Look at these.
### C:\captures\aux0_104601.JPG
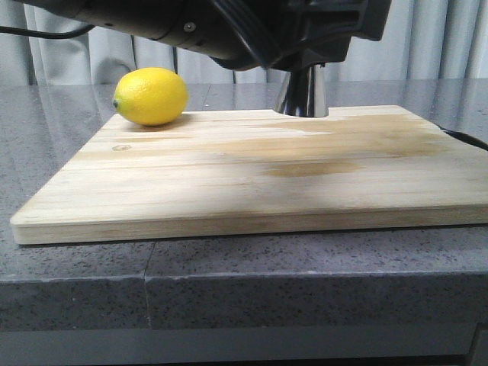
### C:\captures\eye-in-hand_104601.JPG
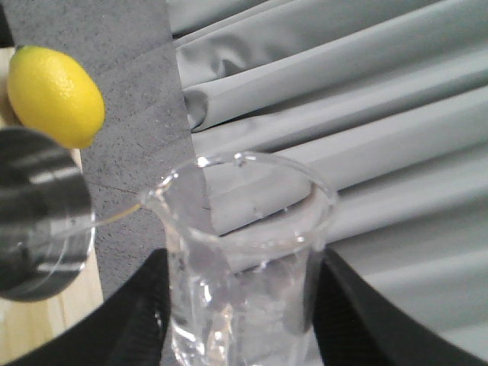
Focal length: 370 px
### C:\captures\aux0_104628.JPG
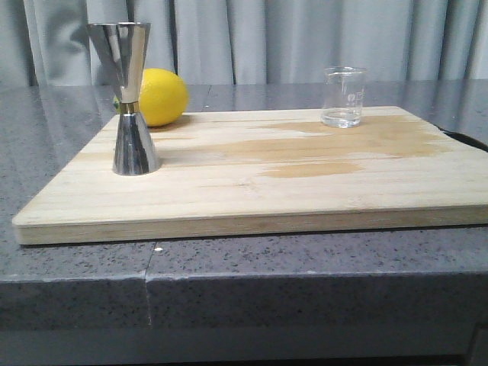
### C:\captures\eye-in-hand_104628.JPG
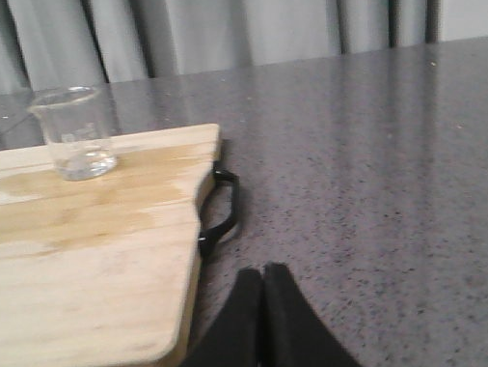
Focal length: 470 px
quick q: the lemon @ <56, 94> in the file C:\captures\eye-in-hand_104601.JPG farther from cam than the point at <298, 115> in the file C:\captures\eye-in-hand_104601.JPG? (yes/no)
No

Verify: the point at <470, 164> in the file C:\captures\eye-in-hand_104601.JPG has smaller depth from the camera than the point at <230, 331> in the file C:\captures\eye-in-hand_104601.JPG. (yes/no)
No

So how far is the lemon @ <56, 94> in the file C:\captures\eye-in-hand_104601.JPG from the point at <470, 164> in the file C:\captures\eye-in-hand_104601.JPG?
Straight line: 0.558 m.

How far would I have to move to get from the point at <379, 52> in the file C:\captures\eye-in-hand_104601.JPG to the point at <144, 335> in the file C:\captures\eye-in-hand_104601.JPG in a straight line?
Estimated: 0.638 m.

